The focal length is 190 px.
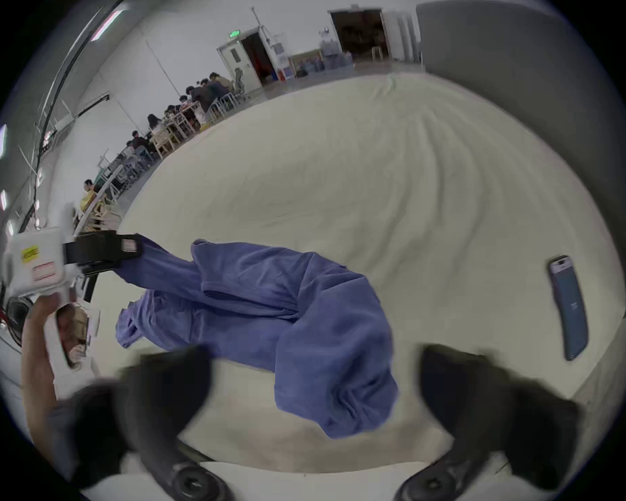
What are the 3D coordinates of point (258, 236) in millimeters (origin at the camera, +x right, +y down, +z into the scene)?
(-94, -24, 321)

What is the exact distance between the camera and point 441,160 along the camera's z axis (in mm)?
292

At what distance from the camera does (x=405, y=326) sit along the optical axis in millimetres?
192

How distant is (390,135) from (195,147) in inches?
39.90

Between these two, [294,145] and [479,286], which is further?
[294,145]

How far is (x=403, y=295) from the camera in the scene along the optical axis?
0.688ft

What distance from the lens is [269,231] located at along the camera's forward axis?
32.0cm

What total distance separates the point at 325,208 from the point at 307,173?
10.9 centimetres

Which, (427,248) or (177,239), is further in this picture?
(177,239)

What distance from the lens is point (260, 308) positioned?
9.42 inches

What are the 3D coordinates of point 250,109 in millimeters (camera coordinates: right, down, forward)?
(-364, -827, 903)

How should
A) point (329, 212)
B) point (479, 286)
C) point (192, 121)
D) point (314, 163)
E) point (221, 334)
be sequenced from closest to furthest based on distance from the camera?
point (479, 286)
point (221, 334)
point (329, 212)
point (314, 163)
point (192, 121)

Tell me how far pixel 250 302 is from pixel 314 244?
12.0cm

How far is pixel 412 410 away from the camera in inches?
5.55

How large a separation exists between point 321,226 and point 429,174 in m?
0.216

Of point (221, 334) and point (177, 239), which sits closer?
point (221, 334)

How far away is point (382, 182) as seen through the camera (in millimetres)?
303

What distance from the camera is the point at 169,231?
0.450 metres

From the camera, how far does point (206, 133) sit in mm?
974

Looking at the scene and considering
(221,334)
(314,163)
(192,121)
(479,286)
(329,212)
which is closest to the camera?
(479,286)

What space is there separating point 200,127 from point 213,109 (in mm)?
546

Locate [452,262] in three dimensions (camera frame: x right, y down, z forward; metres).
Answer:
(0.180, 0.014, 0.207)

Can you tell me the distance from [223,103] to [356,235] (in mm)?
5443
